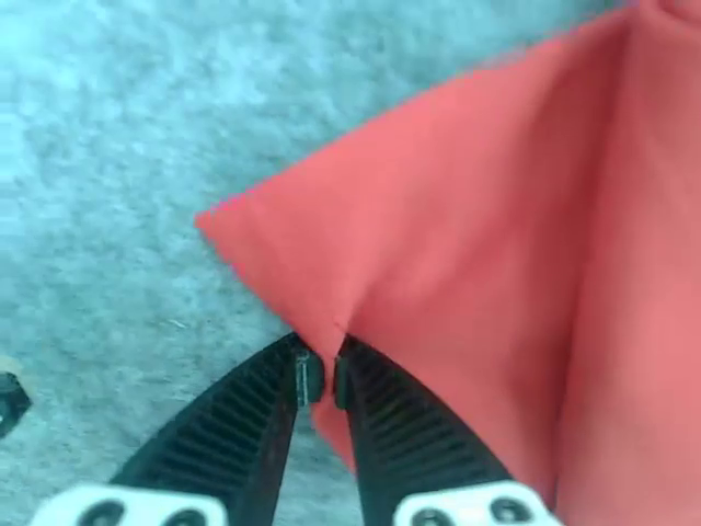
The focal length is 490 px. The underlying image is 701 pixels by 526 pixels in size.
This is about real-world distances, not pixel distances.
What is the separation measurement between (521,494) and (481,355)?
0.050 m

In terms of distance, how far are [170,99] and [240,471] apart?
0.069m

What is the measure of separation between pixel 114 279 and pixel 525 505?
0.097 metres

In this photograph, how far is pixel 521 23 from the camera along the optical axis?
0.086m

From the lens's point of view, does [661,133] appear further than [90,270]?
No

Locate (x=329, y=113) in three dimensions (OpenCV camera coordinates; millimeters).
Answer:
(-6, -29, 94)

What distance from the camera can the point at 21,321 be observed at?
12.2 centimetres

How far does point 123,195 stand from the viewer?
10.4 centimetres

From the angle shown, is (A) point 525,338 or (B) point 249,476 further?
(A) point 525,338

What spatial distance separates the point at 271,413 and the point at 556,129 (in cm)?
7.9

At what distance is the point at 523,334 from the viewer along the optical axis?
0.120m

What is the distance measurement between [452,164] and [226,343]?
0.233ft

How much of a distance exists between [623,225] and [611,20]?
3.9cm

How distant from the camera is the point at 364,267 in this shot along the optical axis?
0.362ft

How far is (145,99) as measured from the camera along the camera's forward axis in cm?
9.4

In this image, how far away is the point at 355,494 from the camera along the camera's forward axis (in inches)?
6.06

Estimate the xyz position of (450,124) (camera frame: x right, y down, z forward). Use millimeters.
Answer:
(17, -27, 96)

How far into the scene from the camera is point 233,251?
111 mm

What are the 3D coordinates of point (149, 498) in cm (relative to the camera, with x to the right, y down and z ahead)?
(-3.1, 3.4, 7.3)

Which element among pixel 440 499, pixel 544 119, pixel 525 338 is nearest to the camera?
pixel 440 499

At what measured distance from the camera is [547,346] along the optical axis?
0.399 feet

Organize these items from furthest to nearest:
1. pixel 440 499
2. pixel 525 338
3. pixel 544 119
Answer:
pixel 525 338, pixel 544 119, pixel 440 499

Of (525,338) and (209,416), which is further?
(525,338)
